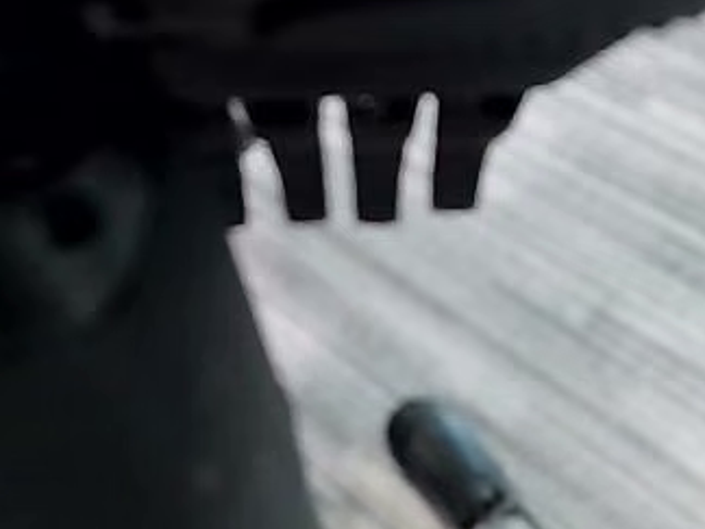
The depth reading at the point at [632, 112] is 560 mm.
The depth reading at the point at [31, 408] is 67 mm.
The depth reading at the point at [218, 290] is 76 mm.
